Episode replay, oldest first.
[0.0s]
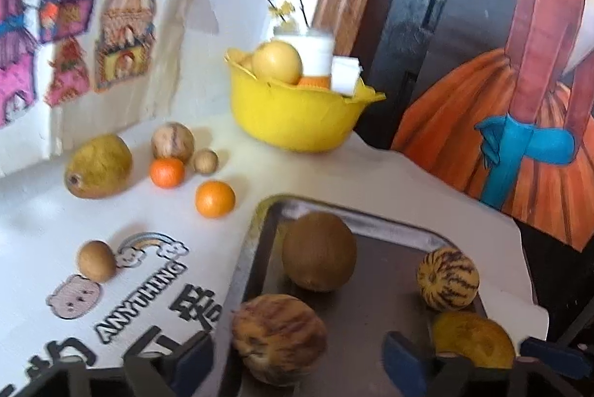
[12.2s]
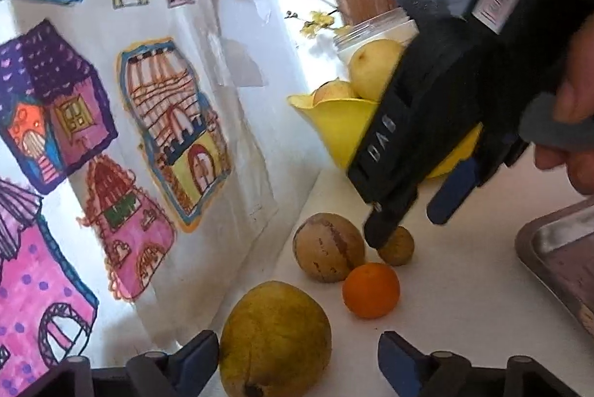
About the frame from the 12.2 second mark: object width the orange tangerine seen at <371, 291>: 35 mm.
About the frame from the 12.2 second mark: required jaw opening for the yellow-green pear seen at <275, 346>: 59 mm.
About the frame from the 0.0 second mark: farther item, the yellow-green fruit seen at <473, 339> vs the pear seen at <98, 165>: The pear.
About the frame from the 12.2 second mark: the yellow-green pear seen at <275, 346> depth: 148 mm.
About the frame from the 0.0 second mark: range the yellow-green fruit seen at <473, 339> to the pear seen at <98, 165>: 307 mm.
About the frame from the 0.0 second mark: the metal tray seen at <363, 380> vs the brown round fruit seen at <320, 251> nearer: The metal tray.
